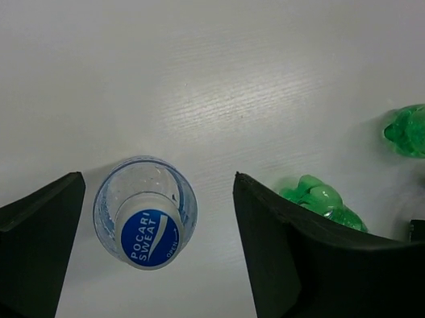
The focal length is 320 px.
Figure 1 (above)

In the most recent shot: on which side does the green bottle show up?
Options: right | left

right

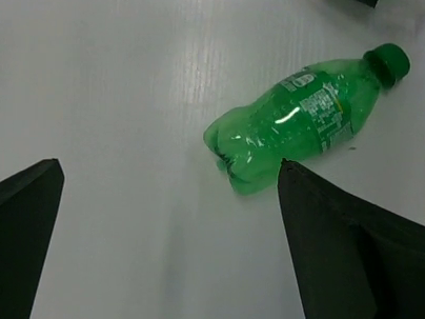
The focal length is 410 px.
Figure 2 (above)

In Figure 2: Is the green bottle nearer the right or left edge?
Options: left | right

right

